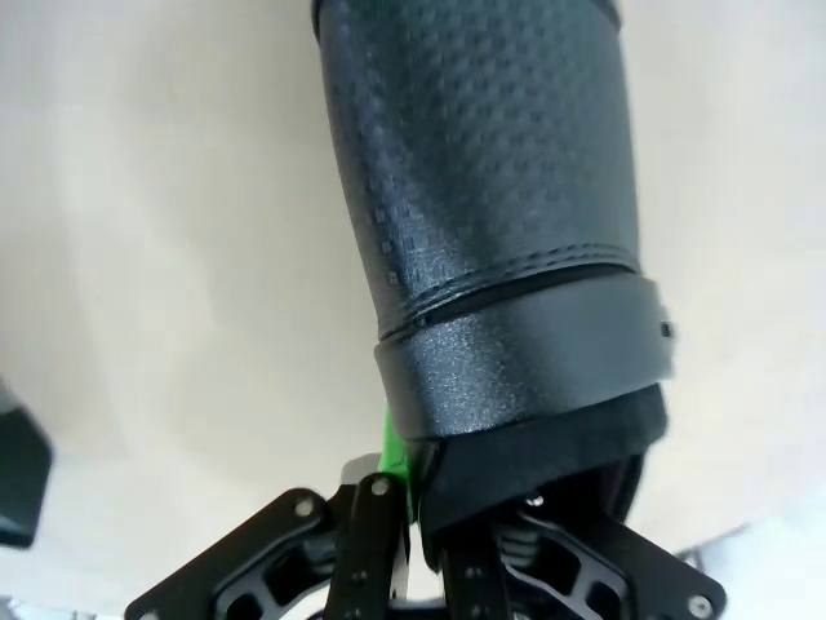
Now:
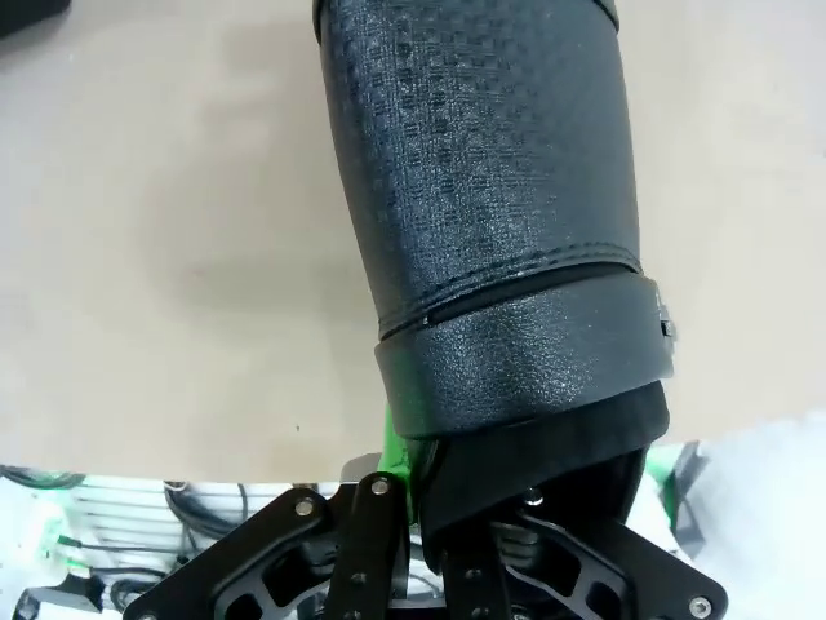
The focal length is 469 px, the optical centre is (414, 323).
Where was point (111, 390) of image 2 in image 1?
hidden
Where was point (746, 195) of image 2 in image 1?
[678, 442]
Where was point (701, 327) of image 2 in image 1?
[639, 521]
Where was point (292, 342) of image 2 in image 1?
hidden
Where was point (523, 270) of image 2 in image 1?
moved
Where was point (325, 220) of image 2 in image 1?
hidden
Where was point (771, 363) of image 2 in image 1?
[730, 506]
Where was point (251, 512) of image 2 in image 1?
hidden
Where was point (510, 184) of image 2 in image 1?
moved
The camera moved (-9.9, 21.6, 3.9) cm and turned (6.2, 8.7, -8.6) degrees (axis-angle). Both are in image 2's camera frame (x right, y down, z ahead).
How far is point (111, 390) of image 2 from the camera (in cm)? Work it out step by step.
In image 1: hidden, so can't triangulate
Depth ≈ 24.6 cm
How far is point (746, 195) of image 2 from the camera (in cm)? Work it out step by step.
In image 1: (678, 442)
Lens distortion: too large to triangulate
Depth ≈ 24.4 cm
